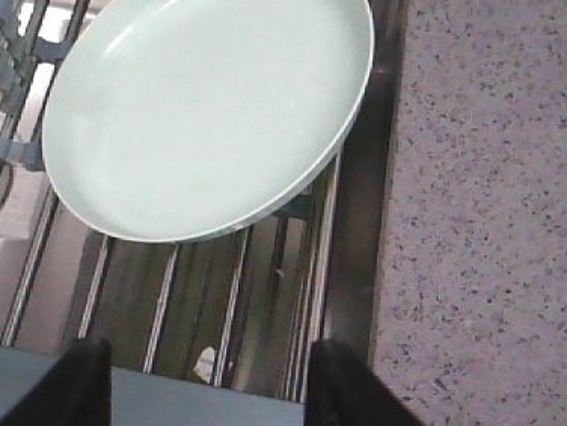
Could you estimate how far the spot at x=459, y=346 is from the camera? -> 0.301 meters
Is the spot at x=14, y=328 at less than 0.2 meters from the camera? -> No
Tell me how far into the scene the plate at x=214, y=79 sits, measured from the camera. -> 0.399 meters
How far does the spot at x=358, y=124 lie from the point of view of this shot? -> 0.365 meters
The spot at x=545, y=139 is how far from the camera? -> 0.350 meters
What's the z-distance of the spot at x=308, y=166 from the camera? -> 0.328 meters
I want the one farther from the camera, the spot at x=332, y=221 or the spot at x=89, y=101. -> The spot at x=89, y=101
